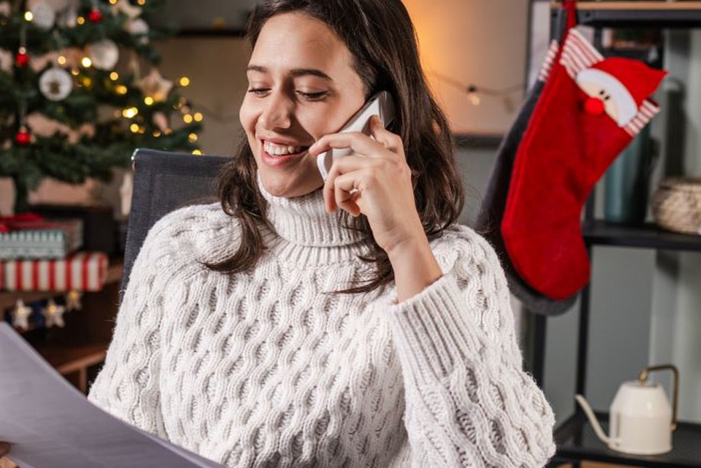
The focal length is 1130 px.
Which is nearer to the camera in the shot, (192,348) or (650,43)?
(192,348)

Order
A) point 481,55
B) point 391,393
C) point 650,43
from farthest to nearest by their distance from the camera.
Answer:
point 481,55, point 650,43, point 391,393

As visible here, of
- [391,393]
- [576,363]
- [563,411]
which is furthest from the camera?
[563,411]

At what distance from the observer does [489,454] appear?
3.83 ft

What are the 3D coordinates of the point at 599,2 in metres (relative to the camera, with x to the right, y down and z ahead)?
(0.53, -0.49, 2.40)

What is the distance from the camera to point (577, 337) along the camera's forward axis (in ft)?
11.1

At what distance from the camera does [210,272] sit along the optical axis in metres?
1.45

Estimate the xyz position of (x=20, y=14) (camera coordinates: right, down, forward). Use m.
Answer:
(-0.97, -0.65, 3.30)

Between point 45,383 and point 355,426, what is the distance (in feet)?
1.84

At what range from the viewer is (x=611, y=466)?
385cm

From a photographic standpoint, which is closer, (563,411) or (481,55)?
(563,411)

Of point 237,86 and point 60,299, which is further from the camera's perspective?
point 237,86

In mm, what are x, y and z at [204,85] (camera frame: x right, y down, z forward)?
(-740, -753, 5725)

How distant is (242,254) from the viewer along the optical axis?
1446 millimetres

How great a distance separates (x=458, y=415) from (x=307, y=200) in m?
0.36

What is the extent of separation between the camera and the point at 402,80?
4.70 ft

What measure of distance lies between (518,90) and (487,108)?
0.55 feet

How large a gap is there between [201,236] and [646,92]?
1192 millimetres

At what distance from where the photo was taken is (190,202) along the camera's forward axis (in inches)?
63.9

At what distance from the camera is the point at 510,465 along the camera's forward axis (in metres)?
1.18

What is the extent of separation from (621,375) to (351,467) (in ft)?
9.64

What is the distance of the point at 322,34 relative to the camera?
4.48 feet

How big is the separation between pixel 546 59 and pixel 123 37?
1.57 m
